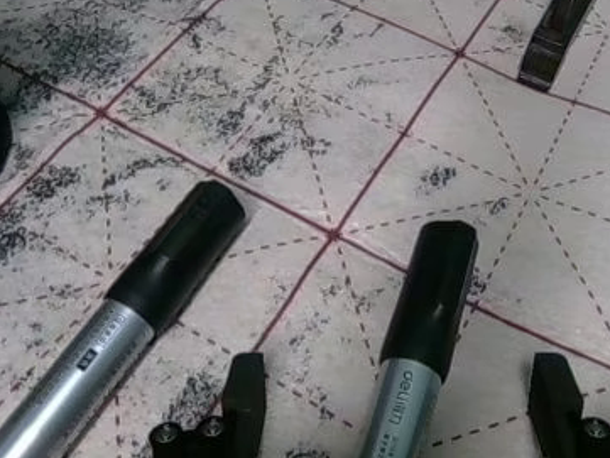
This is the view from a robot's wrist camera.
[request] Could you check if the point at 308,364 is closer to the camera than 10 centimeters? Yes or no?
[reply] No
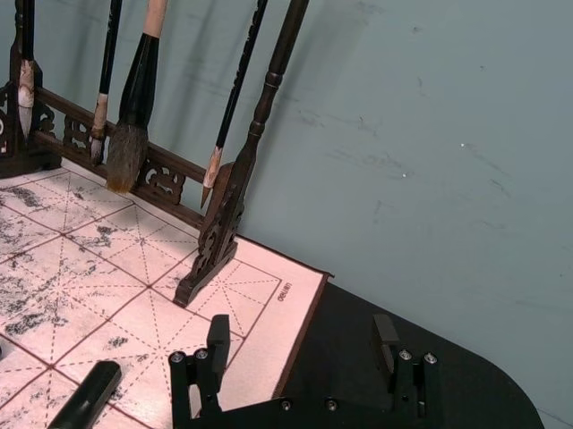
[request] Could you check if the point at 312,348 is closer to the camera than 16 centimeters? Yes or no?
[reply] No
